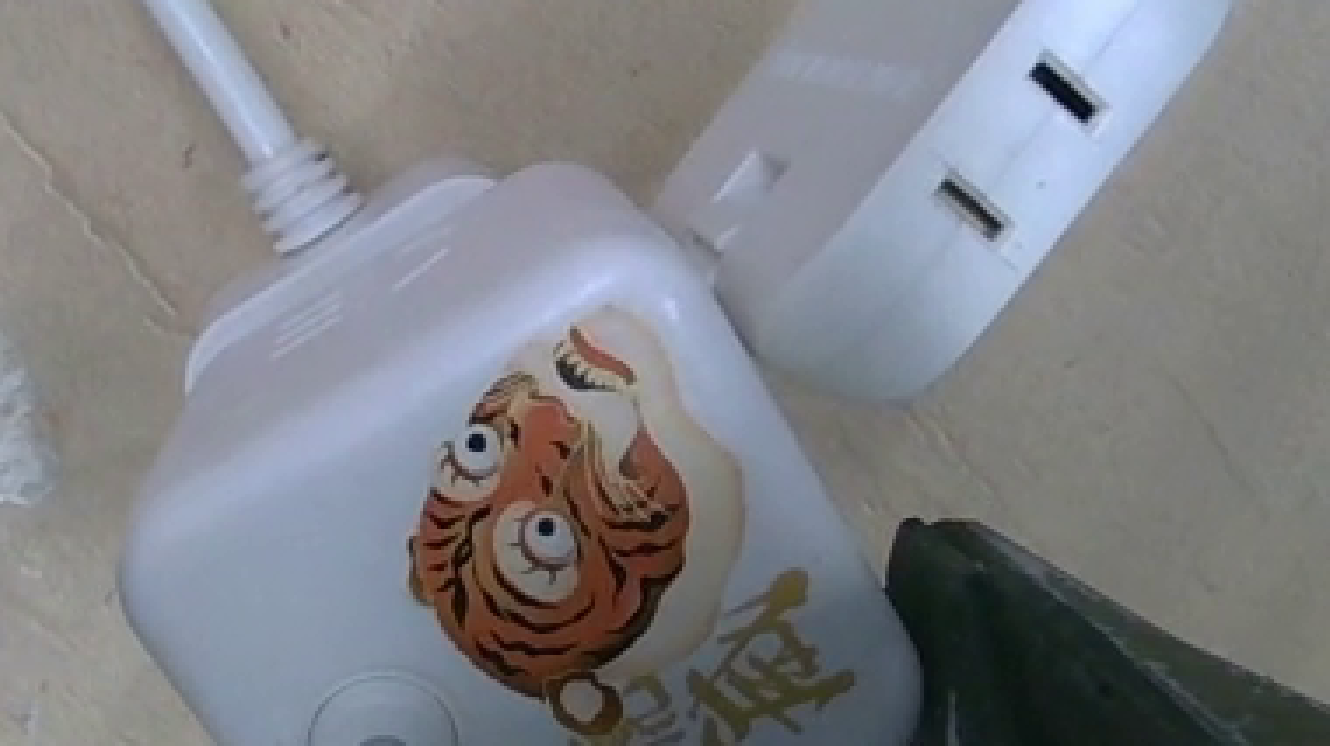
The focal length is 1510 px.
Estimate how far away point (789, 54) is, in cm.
17.7
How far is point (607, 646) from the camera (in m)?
0.125
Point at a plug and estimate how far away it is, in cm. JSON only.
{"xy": [512, 614], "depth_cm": 12.4}
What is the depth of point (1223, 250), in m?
0.228
